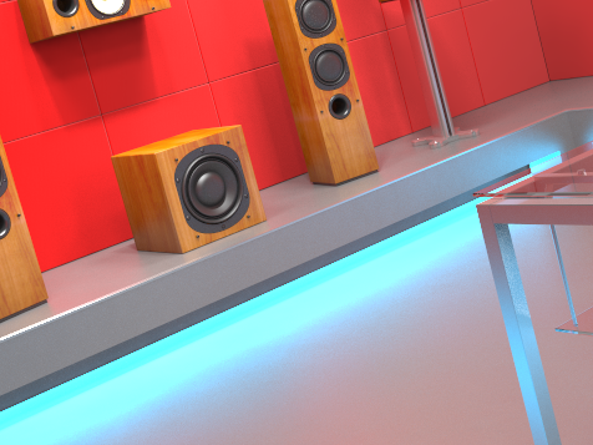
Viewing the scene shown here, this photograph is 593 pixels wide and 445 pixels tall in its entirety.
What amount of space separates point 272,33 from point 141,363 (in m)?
1.49

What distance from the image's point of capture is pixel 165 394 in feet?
10.6

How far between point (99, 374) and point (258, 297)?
670 mm

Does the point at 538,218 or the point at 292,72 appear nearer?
the point at 538,218

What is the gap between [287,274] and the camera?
4.09m

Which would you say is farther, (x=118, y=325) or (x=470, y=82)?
(x=470, y=82)

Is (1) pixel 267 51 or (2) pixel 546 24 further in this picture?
(2) pixel 546 24

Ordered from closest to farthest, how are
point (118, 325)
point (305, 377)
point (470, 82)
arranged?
point (305, 377) < point (118, 325) < point (470, 82)

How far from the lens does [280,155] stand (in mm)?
4776

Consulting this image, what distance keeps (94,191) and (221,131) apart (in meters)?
0.68

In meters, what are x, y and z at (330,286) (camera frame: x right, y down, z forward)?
(0.12, 0.22, 3.89)

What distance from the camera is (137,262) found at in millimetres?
3895

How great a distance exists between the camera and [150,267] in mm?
3753

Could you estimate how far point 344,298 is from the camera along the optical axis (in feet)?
12.1

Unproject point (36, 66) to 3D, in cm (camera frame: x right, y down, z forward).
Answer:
(-97, -58, 415)

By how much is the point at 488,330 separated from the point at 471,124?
7.04 feet

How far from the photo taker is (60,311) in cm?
347

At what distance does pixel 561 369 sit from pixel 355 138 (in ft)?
6.25

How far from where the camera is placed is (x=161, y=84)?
445 cm

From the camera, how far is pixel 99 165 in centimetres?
430

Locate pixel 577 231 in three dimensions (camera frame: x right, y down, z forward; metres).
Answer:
(0.95, 0.03, 3.71)

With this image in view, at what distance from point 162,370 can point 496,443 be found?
140 cm

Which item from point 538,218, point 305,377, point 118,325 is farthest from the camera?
point 118,325
